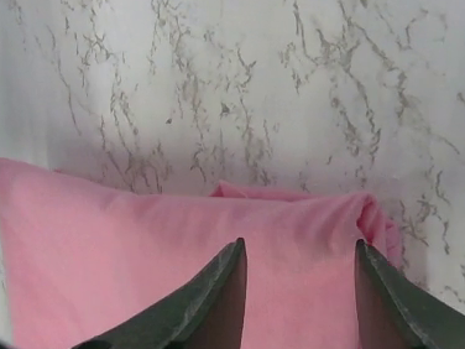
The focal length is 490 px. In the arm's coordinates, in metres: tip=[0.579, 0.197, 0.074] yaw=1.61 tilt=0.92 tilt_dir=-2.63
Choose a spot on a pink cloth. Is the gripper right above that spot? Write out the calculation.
Pink cloth: pixel (92, 251)
Spot straight below the gripper: (326, 245)
Offset right in the picture ≈ -0.118 m
Offset up in the picture ≈ -0.012 m
Picture right, in the arm's axes = (cos(yaw), sin(yaw)) = (cos(1.61), sin(1.61)) = (-0.039, 0.999)
Picture up, in the arm's axes = (-sin(yaw), cos(yaw)) = (-0.999, -0.039)
Move = offset right × picture right + offset up × picture up = -0.118 × (-0.039, 0.999) + (-0.012) × (-0.999, -0.039) = (0.017, -0.117) m
New position = tip + move = (0.579, 0.197) + (0.017, -0.117) = (0.596, 0.080) m
Length of the move = √(0.017² + (-0.117)²) = 0.118 m
Lined up (within 0.02 m)? 0.118 ≥ 0.02, so no
